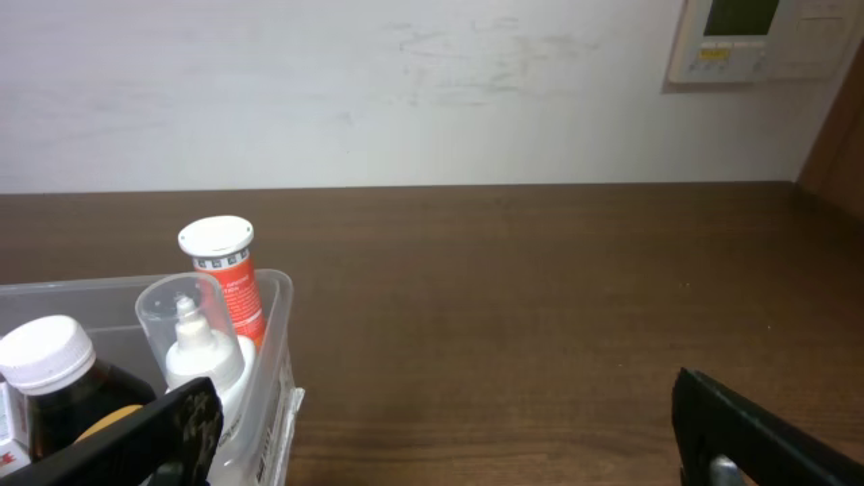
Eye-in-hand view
- TCP delta to the container @ (250,461): Left: 7.2 cm / down: 8.2 cm / forward: 5.0 cm.
- TCP lateral offset to the dark bottle: Left: 16.0 cm.
